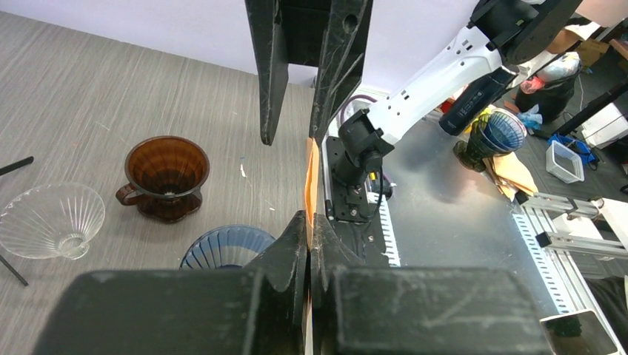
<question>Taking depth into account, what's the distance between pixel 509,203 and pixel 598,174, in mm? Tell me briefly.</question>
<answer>Taking depth into account, pixel 509,203 and pixel 598,174 are 2929 millimetres apart.</answer>
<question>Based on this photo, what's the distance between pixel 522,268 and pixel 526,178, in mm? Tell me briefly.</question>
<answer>The distance from pixel 522,268 to pixel 526,178 is 246 millimetres.</answer>
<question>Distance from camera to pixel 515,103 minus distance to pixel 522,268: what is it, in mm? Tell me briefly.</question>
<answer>Pixel 515,103 is more remote from the camera than pixel 522,268 by 2375 millimetres.</answer>
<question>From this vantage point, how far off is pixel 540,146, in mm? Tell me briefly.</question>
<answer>The range from the camera to pixel 540,146 is 2777 millimetres.</answer>
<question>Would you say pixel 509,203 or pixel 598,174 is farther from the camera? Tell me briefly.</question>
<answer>Between pixel 598,174 and pixel 509,203, the one that lies farther from the camera is pixel 598,174.</answer>
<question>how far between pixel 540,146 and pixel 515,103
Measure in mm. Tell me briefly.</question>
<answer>The segment joining pixel 540,146 and pixel 515,103 has a length of 511 millimetres.</answer>
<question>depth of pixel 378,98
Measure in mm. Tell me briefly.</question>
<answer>From the lens, pixel 378,98 is about 830 millimetres away.</answer>
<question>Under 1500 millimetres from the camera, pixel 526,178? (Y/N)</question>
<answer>Y</answer>
